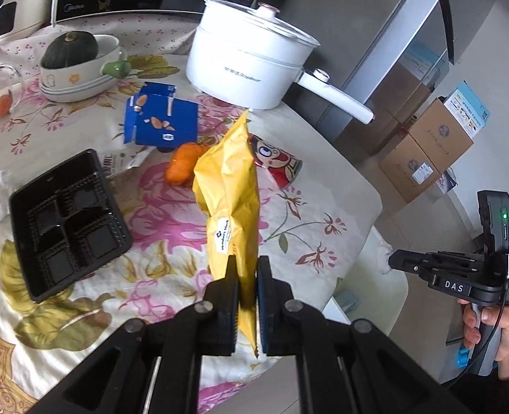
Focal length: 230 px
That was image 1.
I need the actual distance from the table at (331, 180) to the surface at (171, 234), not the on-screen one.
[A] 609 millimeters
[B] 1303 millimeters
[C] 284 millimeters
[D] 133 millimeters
C
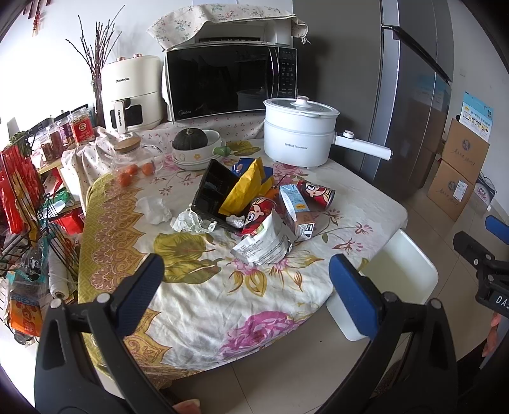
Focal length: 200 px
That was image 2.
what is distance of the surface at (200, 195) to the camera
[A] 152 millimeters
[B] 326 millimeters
B
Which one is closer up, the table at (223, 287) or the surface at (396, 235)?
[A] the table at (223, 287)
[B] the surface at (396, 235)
A
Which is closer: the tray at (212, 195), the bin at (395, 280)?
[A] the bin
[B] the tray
B
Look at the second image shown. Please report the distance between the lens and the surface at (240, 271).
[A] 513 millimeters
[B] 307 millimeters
B
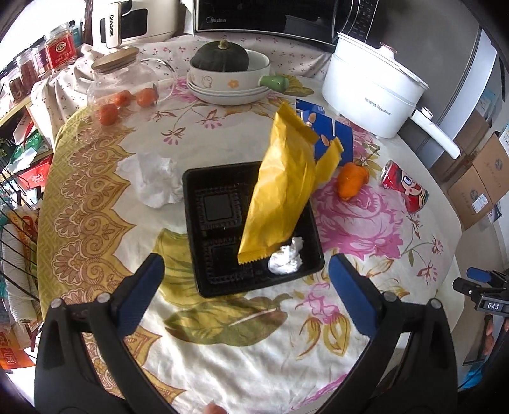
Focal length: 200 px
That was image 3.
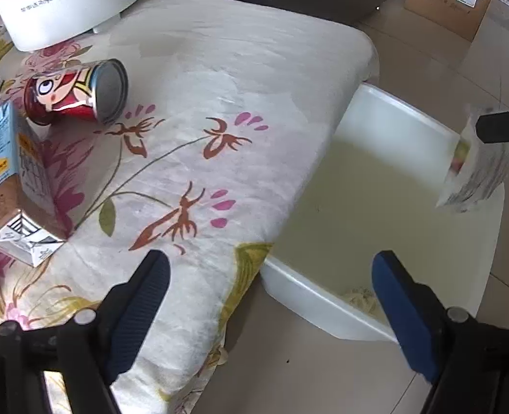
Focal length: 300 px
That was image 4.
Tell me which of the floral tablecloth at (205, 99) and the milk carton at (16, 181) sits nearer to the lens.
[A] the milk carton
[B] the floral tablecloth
A
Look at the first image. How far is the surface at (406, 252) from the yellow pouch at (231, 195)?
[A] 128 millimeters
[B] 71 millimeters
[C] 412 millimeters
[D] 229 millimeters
D
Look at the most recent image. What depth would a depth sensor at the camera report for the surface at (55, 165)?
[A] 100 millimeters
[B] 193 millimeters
B
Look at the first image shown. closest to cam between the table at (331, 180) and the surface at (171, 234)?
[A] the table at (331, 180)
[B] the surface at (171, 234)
B
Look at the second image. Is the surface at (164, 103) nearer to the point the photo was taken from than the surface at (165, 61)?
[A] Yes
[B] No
B
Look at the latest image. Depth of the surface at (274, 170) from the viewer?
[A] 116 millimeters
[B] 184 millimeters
B
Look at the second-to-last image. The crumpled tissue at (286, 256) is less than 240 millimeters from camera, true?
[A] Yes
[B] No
A
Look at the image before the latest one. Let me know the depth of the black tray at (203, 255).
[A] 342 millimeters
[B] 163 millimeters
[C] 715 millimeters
B
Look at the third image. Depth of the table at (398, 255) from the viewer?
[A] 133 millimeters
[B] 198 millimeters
B
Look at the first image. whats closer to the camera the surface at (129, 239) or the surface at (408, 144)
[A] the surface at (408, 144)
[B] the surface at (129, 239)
B
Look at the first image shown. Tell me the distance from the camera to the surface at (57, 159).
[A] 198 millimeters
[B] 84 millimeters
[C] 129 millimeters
A
